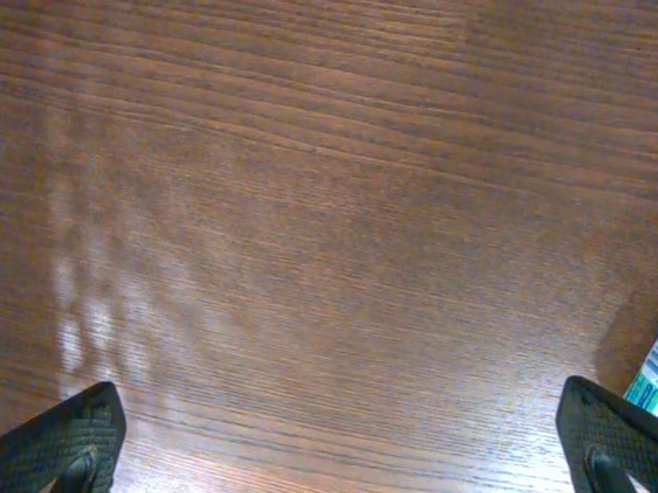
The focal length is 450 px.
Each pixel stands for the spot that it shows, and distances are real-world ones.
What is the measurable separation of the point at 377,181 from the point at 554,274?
0.282 ft

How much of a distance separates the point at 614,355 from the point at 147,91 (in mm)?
240

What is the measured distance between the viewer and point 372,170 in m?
0.191

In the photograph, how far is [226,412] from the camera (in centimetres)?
24.0

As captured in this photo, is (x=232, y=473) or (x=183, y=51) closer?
(x=183, y=51)

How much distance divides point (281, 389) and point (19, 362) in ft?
0.511

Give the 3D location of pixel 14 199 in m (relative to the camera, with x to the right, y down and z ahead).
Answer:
(-0.160, -0.024, 0.231)

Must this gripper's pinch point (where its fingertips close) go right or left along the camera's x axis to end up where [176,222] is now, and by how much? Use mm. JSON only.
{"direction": "left", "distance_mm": 75}

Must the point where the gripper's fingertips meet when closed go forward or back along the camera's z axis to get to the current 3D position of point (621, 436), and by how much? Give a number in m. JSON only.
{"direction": "back", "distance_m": 0.023}

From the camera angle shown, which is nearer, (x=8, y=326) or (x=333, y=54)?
(x=333, y=54)

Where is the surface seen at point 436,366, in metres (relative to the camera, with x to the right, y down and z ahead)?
(0.051, 0.057, 0.209)

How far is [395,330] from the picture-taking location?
0.683ft

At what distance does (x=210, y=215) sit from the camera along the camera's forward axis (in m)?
0.212

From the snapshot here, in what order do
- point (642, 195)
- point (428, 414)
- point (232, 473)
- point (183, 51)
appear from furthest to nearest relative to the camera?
point (232, 473), point (428, 414), point (183, 51), point (642, 195)

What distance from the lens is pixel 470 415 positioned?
21.2 cm

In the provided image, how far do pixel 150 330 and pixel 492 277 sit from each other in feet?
0.570

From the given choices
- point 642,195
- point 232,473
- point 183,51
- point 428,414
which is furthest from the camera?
point 232,473

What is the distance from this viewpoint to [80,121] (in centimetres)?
21.3

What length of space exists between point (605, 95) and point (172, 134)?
0.182 meters

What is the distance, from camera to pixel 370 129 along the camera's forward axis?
187 millimetres

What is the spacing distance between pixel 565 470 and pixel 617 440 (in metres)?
0.169

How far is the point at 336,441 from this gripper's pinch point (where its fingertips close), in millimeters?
152

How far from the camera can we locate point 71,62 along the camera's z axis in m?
0.206

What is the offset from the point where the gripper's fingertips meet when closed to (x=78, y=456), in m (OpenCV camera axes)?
(-0.048, 0.004, -0.013)

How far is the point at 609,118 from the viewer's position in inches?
6.61

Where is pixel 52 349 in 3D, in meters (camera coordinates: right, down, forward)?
(-0.154, 0.058, 0.252)
